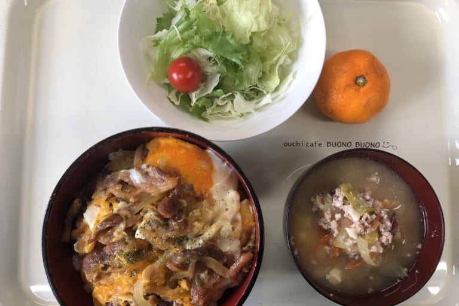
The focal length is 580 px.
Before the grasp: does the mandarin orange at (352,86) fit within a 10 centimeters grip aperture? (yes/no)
yes
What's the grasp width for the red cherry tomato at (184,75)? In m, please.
0.027
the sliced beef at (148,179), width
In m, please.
0.019
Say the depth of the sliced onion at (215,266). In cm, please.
39.0
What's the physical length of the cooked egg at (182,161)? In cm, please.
5.1
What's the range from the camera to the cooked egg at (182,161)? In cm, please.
40.5
